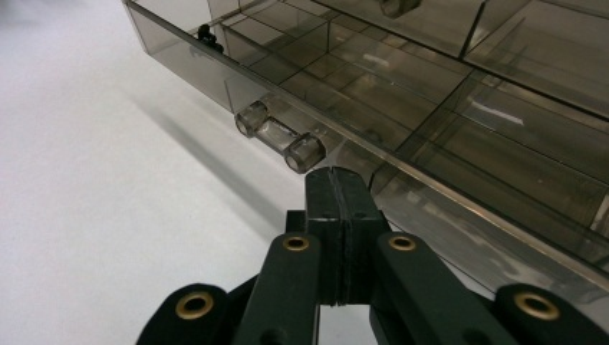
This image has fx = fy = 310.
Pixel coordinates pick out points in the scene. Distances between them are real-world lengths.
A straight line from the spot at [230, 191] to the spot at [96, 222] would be 6.5 centimetres long.
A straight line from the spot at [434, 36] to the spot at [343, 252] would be 7.9 centimetres long.
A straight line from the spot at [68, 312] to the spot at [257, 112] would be 11.1 centimetres long.
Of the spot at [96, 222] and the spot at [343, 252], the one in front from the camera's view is the spot at [343, 252].
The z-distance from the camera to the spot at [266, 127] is 10.7 centimetres.
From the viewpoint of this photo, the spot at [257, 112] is 10.5 centimetres away.
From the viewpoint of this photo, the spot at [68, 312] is 12.4 centimetres away.
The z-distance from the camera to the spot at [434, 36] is 10.4 centimetres.
